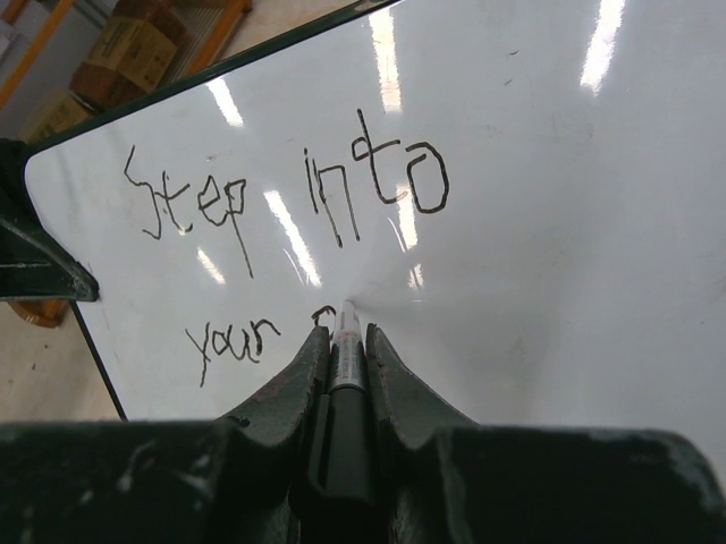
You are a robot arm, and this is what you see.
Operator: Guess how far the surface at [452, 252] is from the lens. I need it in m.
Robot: 0.199m
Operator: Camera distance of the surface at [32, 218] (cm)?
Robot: 29.0cm
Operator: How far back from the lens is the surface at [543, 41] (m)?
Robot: 0.162m
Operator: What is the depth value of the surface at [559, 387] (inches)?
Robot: 8.0in
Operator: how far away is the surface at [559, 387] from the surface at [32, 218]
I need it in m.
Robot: 0.333m
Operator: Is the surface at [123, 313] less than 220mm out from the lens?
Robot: No
